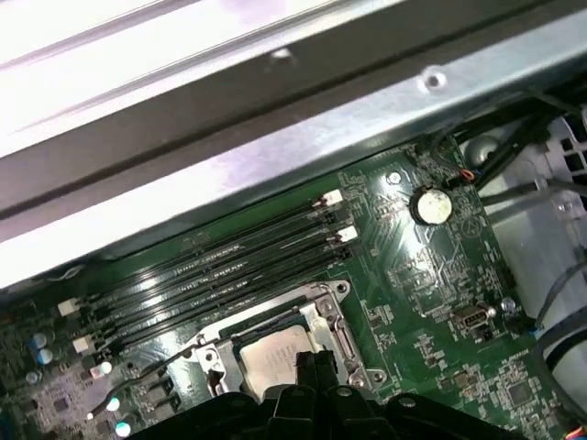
Query: Give the depth of the surface at <66, 324> relative to the camera. Measure in inches.
Result: Looks like 7.9in.
Query: Let me check the distance from the surface at <402, 285> to the surface at <534, 188>. Measure in inches.
Result: Roughly 4.3in.
Query: What's the distance from my viewpoint to the surface at <515, 322>? Measure in inches.
Result: Looks like 8.4in.
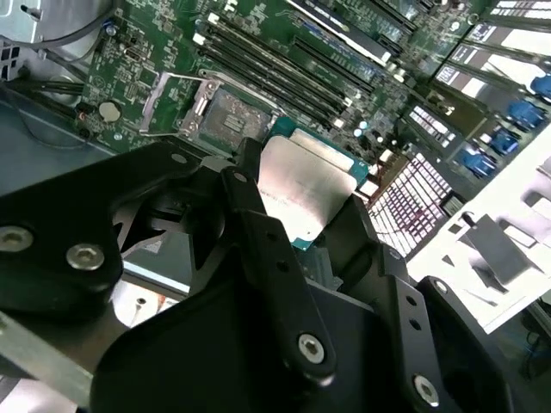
Query: Give the depth of the surface at <140, 23> relative to the camera. Measure in inches.
Result: Looks like 11.9in.
Query: Let me check the distance from the surface at <345, 253> to the surface at <479, 280>. Measure in inches.
Result: Roughly 17.9in.
Query: What's the distance from my viewpoint to the surface at <436, 163>? Measure in inches.
Result: Looks like 11.7in.
